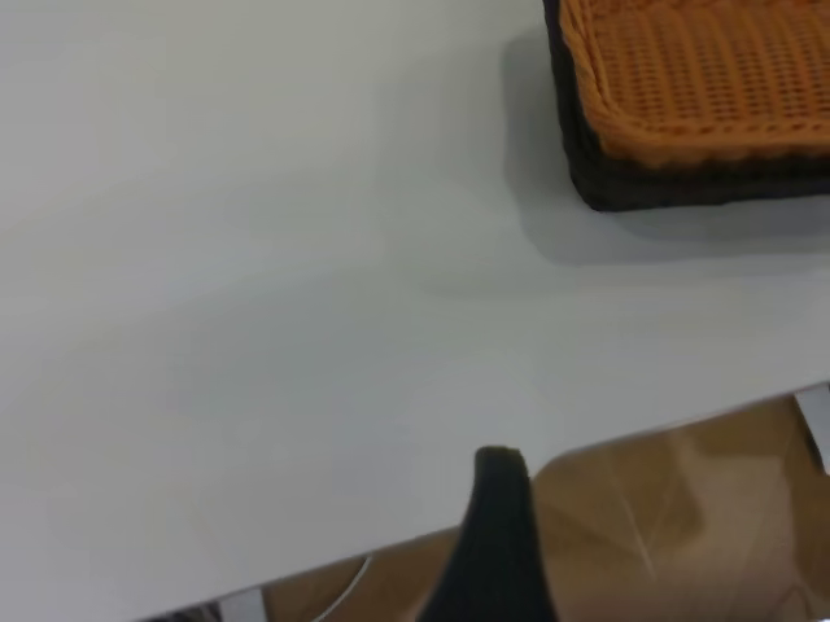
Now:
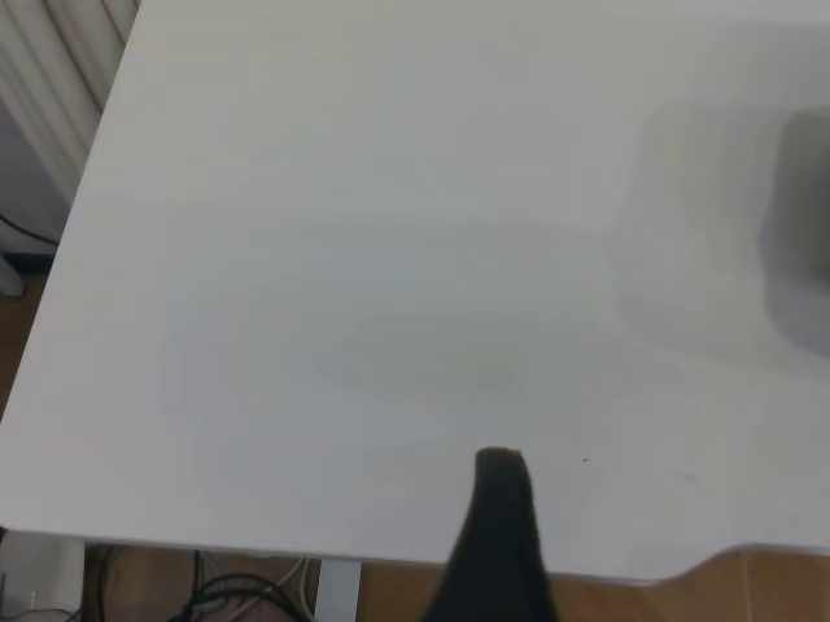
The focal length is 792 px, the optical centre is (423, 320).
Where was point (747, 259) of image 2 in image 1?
[498, 196]
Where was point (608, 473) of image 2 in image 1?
[428, 434]
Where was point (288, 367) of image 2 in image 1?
[87, 436]
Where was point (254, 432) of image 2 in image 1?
[72, 513]
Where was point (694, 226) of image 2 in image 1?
[444, 176]
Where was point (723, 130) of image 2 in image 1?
[445, 75]
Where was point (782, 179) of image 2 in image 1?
[509, 110]
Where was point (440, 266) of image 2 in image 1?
[214, 284]
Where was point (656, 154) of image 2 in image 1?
[392, 115]
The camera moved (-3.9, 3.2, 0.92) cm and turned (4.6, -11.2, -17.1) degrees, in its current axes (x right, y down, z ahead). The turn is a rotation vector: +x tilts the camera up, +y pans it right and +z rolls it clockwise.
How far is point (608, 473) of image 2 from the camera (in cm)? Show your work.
Same point in image 1: (428, 434)
Lens distortion: small
Corrected for the turn = (428, 434) rotated by (-4.6, 11.2, 17.1) degrees = (539, 521)
Disparity in x = 539 - 608 = -69 px
Pixels from centre = 539 - 423 = 116 px
Depth = (focal length · move right - pixels from centre · move ahead) / disparity = (792 · (-3.9) - 116 · 0.92) / (-69) = (-3088.8 - 106.72) / (-69) = -3195.52 / (-69) = 46.3 cm
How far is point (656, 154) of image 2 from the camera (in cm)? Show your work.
Same point in image 1: (392, 115)
Lens distortion: small
Corrected for the turn = (392, 115) rotated by (-4.6, 11.2, 17.1) degrees = (598, 201)
Disparity in x = 598 - 656 = -58 px
Pixels from centre = 598 - 423 = 175 px
Depth = (focal length · move right - pixels from centre · move ahead) / disparity = (792 · (-3.9) - 175 · 0.92) / (-58) = (-3088.8 - 161) / (-58) = -3249.8 / (-58) = 56.0 cm
